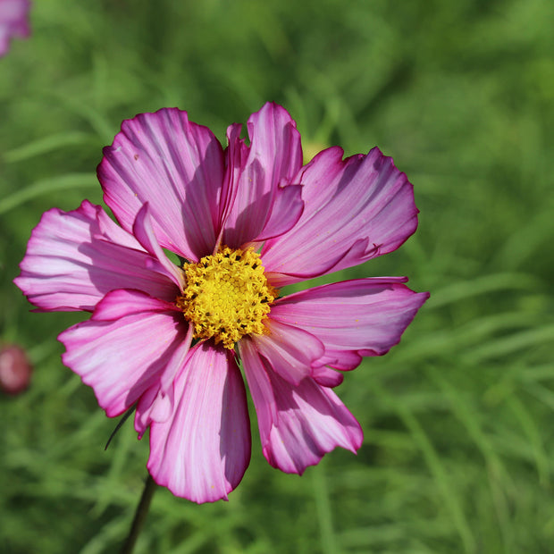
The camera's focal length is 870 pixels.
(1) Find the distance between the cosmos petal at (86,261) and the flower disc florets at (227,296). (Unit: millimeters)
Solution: 26
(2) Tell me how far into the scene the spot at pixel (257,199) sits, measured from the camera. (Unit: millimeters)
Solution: 152
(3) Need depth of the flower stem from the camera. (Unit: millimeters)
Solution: 140
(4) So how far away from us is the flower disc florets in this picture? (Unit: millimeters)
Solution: 152
